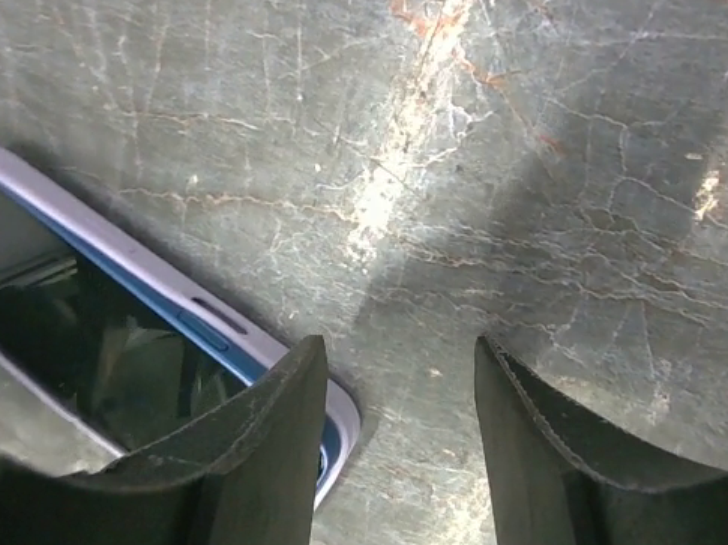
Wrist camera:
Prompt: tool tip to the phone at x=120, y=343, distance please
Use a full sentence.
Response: The gap between the jaw tips and the phone at x=120, y=343 is about 0.093 metres.

